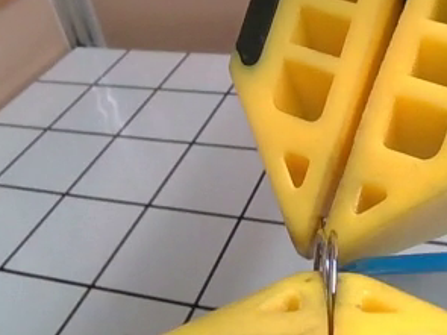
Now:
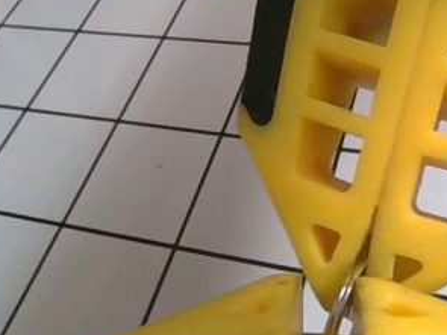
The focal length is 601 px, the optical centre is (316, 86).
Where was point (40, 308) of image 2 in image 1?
out of view
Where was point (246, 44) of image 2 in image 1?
[228, 216]
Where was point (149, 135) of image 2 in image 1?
[120, 302]
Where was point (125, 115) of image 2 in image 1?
[99, 281]
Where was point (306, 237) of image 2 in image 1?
moved
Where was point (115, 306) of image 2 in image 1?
out of view
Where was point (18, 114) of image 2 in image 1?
out of view
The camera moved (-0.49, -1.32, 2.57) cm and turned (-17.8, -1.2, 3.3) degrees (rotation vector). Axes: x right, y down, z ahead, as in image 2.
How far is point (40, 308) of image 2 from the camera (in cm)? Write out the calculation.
In image 1: out of view, so can't triangulate
Depth by eye ≈ 42.2 cm
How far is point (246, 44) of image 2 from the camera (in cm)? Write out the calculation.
In image 1: (228, 216)
Lens distortion: small
Corrected for the turn = (228, 216) rotated by (17.8, 1.2, -3.3) degrees = (245, 32)
Disparity in y = 32 − 44 = -12 px
Pixels from centre = 32 − 86 = -54 px
Depth = (focal length × move down − pixels from centre × move ahead) / disparity = (601 × (-1.32) − (-54) × 2.57) / (-12) = (-793.32 − (-138.78)) / (-12) = -654.54 / (-12) = 54.5 cm
